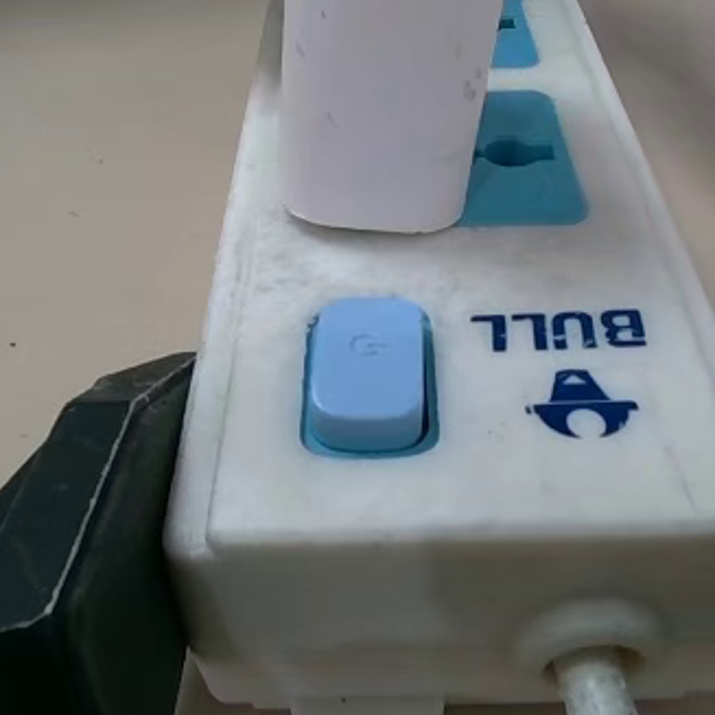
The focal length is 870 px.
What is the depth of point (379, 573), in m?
0.073
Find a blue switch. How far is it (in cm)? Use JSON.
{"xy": [364, 372], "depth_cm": 8.0}
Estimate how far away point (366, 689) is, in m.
0.085
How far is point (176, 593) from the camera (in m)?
0.075
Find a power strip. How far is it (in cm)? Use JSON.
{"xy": [466, 418], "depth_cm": 8.1}
